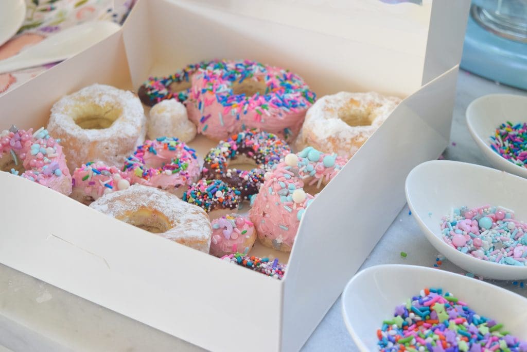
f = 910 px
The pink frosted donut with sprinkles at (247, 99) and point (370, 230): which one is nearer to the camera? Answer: When the pink frosted donut with sprinkles at (247, 99) and point (370, 230) are compared by distance to the camera, the closer is point (370, 230).
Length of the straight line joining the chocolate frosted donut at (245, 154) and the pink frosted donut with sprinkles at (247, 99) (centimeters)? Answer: The segment joining the chocolate frosted donut at (245, 154) and the pink frosted donut with sprinkles at (247, 99) has a length of 5.4 centimetres.
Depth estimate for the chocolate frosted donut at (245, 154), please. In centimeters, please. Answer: The chocolate frosted donut at (245, 154) is at a depth of 64.4 centimetres.
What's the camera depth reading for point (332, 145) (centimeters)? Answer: The camera sees point (332, 145) at a depth of 62.7 centimetres.
